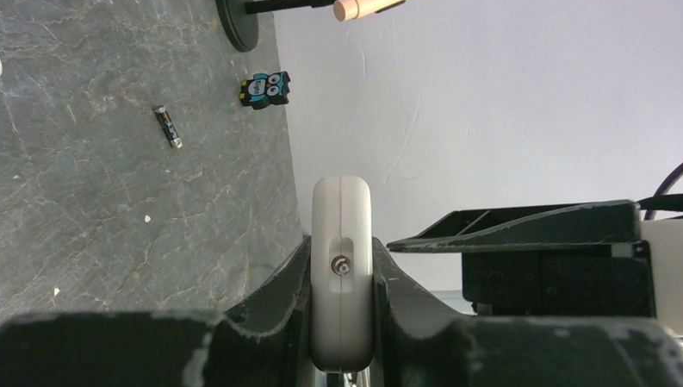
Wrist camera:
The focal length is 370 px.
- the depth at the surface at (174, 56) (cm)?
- About 38.5 centimetres.
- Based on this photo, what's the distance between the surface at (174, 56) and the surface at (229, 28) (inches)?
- About 5.8 inches.
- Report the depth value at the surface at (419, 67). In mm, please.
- About 770 millimetres.
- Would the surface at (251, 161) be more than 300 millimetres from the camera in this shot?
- Yes.
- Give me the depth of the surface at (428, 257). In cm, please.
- About 82.5 centimetres.
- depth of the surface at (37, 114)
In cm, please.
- About 23.3 centimetres.
